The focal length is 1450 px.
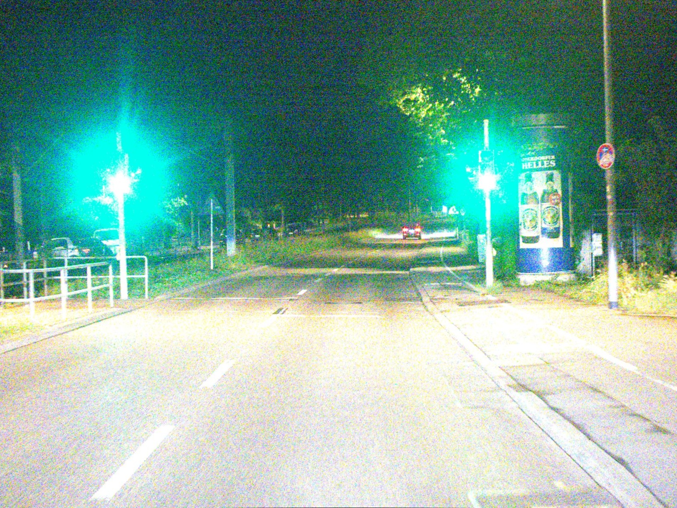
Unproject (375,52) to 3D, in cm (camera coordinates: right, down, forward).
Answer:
(147, -788, 5702)

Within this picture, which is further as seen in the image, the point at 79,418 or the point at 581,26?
the point at 581,26

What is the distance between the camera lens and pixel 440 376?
15.7 m

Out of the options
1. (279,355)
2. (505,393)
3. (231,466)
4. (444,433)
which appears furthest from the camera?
(279,355)

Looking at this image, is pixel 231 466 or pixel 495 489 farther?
pixel 231 466

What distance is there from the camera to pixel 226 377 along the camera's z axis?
50.3 ft

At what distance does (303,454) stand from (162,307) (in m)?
19.2

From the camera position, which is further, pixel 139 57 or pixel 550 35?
pixel 139 57

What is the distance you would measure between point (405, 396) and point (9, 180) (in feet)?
220

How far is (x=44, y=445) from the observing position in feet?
34.4

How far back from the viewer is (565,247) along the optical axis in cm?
3512

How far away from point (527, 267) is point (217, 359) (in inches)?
923

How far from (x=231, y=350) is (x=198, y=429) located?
766 cm

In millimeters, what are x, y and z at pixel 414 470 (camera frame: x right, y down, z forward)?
(492, 1396, 9423)

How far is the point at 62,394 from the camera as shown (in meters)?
13.7

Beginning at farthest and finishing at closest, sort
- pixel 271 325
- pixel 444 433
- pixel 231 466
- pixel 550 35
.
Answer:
pixel 550 35 > pixel 271 325 > pixel 444 433 > pixel 231 466

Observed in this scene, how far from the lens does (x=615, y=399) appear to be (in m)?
12.4

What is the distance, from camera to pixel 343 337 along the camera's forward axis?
21.3 m

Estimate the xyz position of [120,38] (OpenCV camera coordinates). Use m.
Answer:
(-9.67, -9.51, 64.36)

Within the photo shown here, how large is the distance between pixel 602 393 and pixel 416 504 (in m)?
5.00

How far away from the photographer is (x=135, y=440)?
1077cm

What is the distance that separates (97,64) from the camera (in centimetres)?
6380

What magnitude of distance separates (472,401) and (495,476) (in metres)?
4.20
